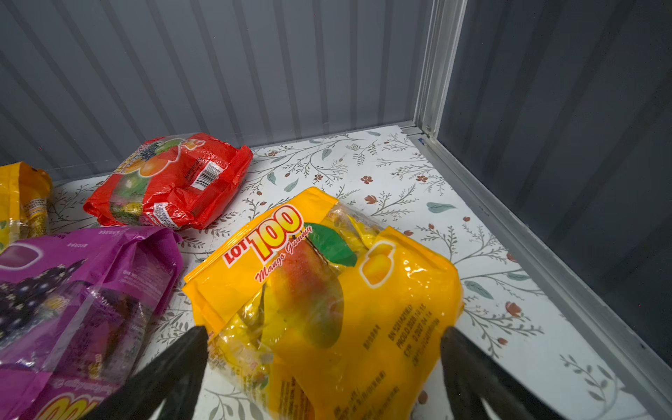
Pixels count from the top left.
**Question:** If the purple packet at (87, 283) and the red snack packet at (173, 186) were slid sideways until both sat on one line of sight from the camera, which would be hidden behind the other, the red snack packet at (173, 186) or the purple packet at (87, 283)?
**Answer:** the red snack packet

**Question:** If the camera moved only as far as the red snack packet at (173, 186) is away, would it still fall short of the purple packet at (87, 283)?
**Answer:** no

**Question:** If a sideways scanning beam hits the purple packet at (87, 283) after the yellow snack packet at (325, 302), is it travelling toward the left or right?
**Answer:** left

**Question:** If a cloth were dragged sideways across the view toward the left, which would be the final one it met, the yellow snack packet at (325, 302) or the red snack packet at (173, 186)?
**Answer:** the red snack packet

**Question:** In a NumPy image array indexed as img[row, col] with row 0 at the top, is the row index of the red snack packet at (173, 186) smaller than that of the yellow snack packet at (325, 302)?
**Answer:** yes

